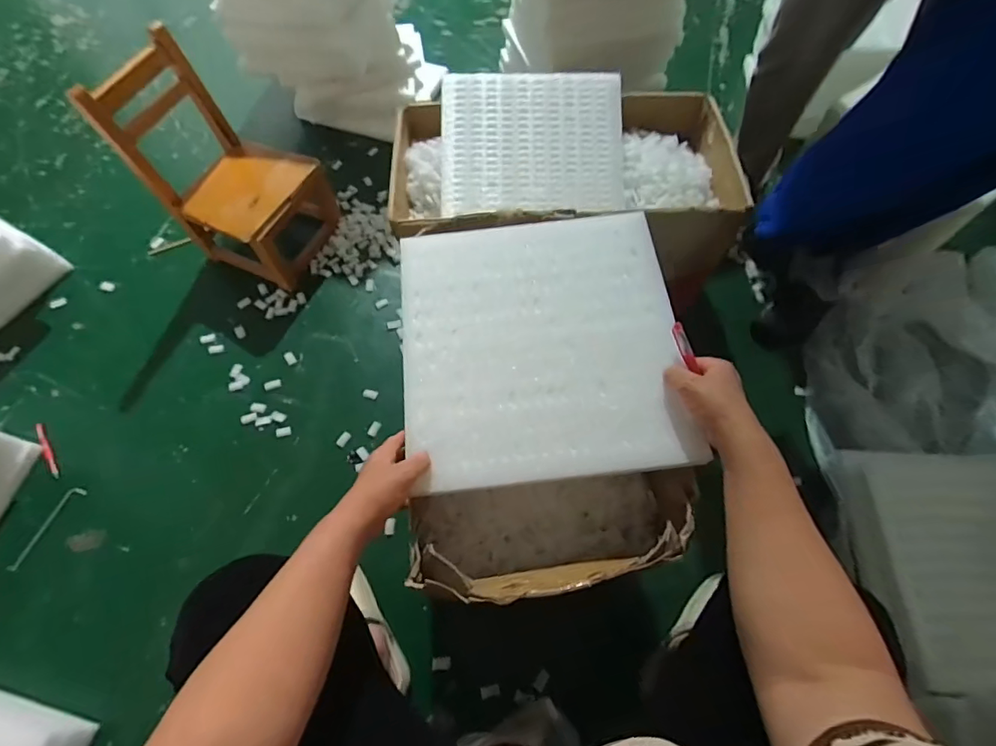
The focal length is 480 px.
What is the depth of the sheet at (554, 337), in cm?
58.0
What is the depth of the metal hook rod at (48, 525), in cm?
92.1
